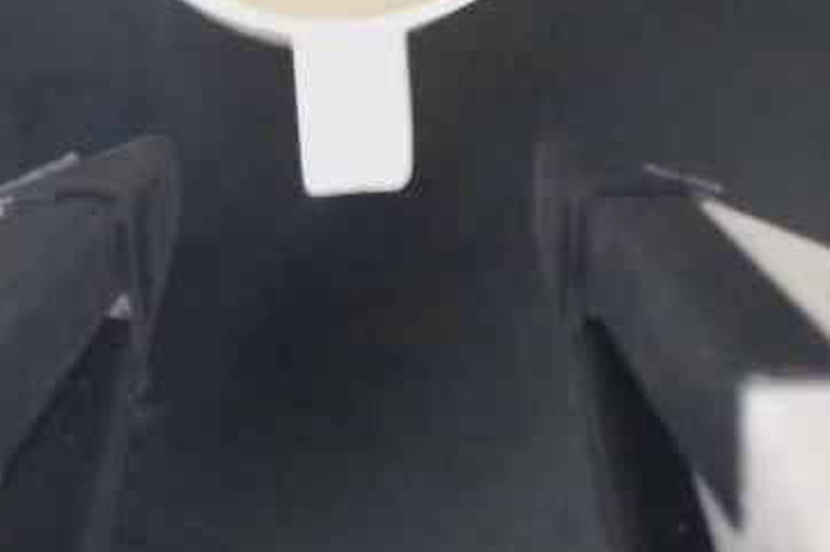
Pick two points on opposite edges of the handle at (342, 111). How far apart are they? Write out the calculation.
Actual size ≈ 1.6 cm
Edges: (296, 114), (410, 107)
Size in pixels = sqrt((410 - 296)^2 + (114 - 107)^2) = 114 px
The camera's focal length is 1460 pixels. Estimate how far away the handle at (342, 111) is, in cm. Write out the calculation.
Depth = focal length * actual size / size in pixels = 1460 * 1.6 / 114 = 20.5 cm
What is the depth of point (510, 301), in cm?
27.0
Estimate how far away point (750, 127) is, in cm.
27.2
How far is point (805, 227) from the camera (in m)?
0.272
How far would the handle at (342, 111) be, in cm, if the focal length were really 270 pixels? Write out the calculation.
Depth = focal length * actual size / size in pixels = 270 * 1.6 / 114 = 3.8 cm
